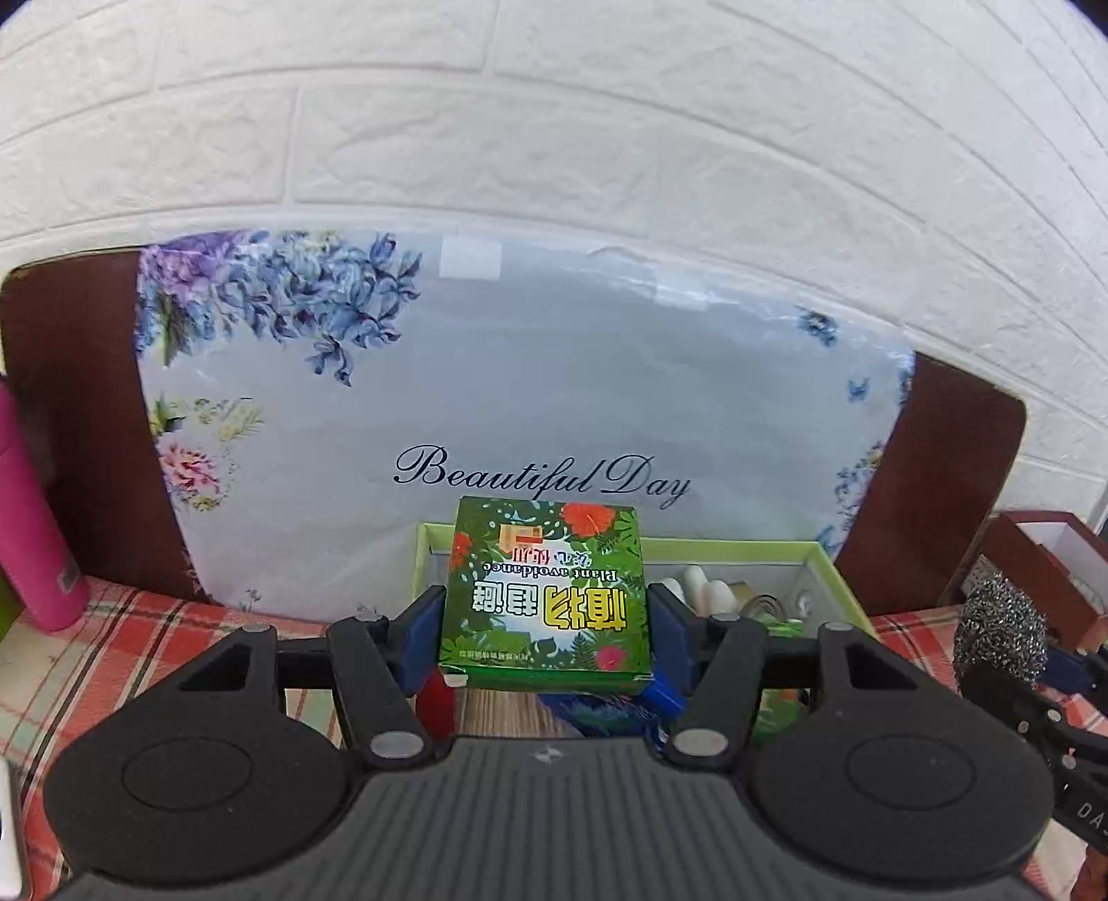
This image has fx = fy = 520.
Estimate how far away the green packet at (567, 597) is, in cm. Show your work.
Actual span ≈ 5.6 cm
Endpoints: (447, 590), (645, 602)
Span in pixels = √((645 - 447)² + (602 - 590)²) = 198 px
Distance from the camera = focal length · actual span / span in pixels = 520 · 5.6 / 198 = 14.7 cm
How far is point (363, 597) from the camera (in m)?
0.329
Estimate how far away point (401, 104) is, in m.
0.202
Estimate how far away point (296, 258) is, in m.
0.217
